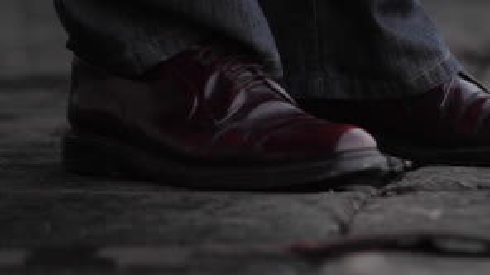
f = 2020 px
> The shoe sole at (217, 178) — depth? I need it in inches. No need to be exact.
71 inches.
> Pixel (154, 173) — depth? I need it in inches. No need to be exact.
72 inches.
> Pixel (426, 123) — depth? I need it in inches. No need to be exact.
77 inches.
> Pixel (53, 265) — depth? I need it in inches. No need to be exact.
59 inches.
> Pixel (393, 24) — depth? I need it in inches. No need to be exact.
77 inches.
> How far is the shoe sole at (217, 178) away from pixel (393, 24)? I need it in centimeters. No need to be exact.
26 centimeters.
